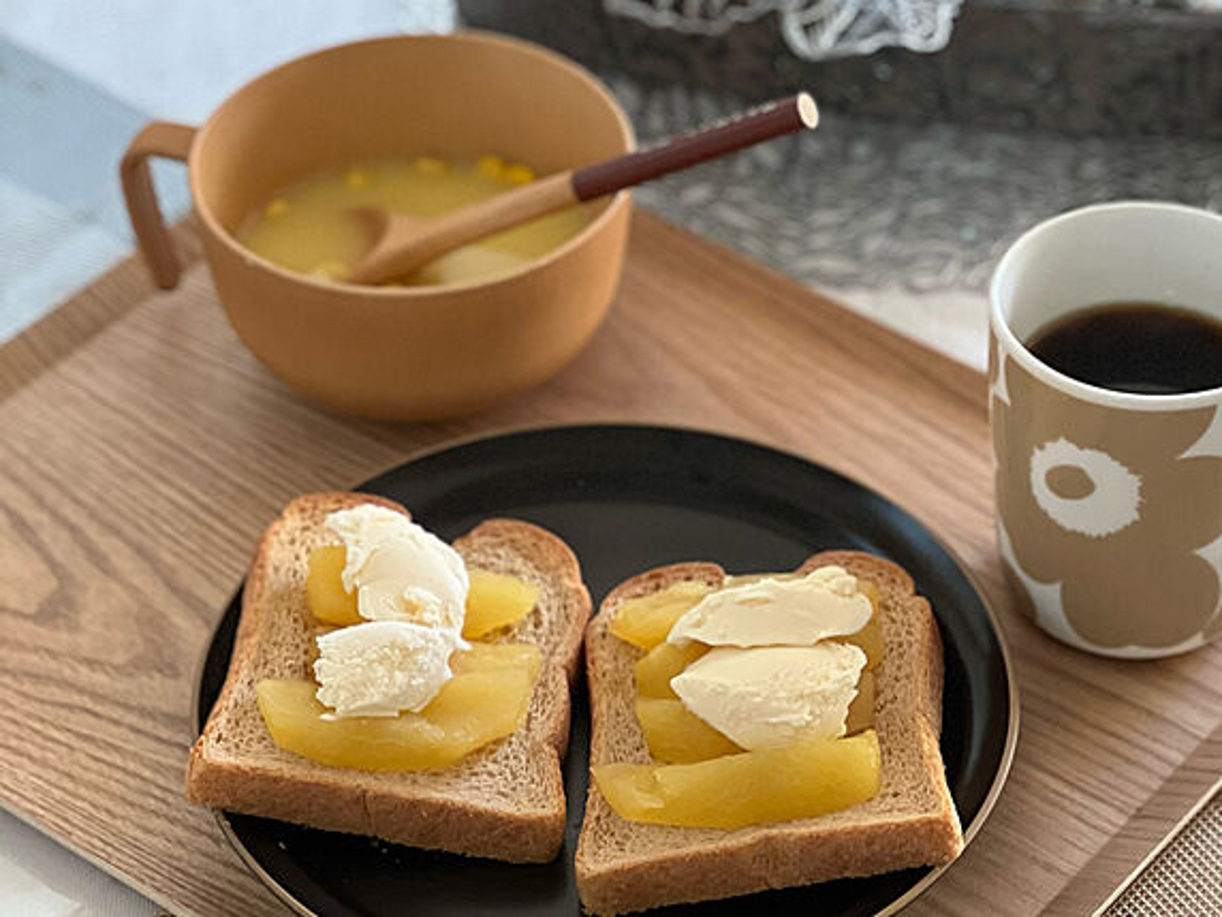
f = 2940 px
Tell me which of the white mug at (1144, 458) and the beige soup bowl is more distant from the lens. Tell me briefly.
The beige soup bowl, I'd say.

If you stretched a string from the white mug at (1144, 458) straight to the toast slice at (396, 800), how long would it be? Tell me briefly.
Close to 20.9 cm.

the wooden spoon further from lens than the toast slice at (396, 800)
Yes.

Looking at this photo, what's the depth of the point at (870, 80)? Tell me briefly.
It's 96.8 cm away.

What's the as-the-crow-flies distance from the wooden spoon at (558, 191) to the beige soup bowl at (377, 122)? Tell me briefly.
About 9.5 cm, straight-line.

